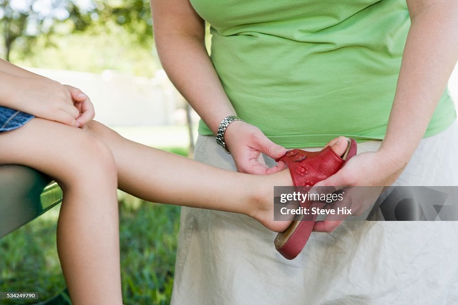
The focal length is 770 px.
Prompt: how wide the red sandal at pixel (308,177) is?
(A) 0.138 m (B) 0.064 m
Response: B

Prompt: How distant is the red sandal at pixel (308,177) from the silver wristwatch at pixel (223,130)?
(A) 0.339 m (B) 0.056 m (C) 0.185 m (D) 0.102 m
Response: C

